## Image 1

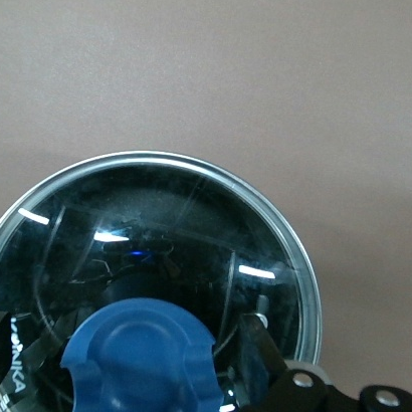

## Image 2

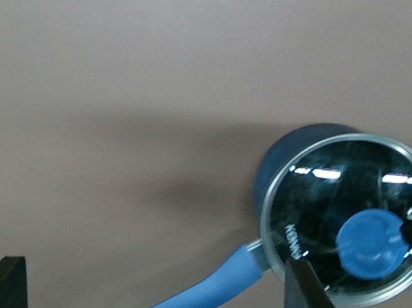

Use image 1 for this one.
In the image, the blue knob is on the left.
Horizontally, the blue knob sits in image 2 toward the right.
